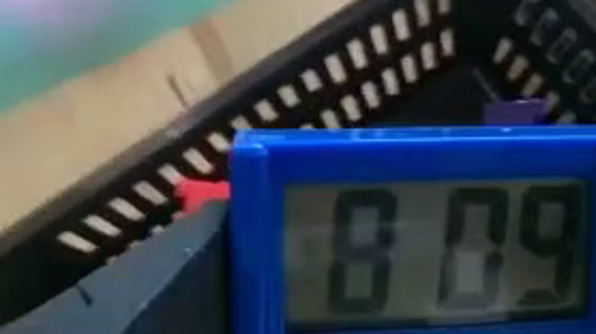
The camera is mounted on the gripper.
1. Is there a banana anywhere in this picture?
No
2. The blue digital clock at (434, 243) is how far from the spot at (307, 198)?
about 1.8 centimetres
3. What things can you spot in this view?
A blue digital display, a black slotted basket, a wooden surface, and small red and purple items
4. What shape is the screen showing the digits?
Rectangular
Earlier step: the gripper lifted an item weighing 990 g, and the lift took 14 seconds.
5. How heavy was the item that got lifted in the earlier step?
990 g
